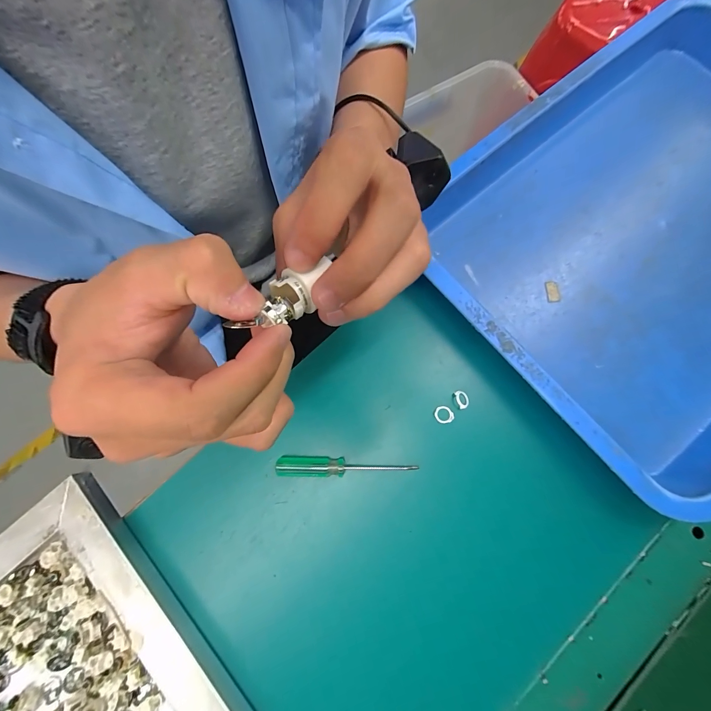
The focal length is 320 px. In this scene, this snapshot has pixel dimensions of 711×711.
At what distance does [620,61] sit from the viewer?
1.091 ft

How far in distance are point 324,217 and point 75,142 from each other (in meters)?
0.161

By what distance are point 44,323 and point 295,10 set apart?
0.222m

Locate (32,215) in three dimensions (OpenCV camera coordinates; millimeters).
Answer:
(-210, -91, 208)

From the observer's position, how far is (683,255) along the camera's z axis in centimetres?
31.7

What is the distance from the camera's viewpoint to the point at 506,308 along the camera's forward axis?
0.980ft

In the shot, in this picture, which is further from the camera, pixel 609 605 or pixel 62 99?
pixel 609 605

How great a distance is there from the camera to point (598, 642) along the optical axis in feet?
0.796

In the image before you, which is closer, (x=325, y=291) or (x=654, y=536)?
(x=325, y=291)

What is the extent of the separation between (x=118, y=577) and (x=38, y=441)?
3.686 ft

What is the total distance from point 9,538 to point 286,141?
0.375 metres

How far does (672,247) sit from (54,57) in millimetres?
489

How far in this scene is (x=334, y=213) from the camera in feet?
0.391

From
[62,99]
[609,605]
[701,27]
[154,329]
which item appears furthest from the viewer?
[701,27]

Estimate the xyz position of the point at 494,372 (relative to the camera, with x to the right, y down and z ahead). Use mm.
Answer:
(122, 15, 282)

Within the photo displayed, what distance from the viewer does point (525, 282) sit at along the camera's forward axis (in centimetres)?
30.3

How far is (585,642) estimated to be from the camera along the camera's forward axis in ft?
0.797

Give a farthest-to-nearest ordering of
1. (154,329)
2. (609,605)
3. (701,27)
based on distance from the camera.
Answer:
1. (701,27)
2. (609,605)
3. (154,329)

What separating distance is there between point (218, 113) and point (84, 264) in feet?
0.533

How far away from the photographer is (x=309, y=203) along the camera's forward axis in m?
0.118

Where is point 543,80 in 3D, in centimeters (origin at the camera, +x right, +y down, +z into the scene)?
(47.0, -68.6, 80.0)

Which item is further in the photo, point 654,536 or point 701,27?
point 701,27

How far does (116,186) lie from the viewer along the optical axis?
19.4 cm
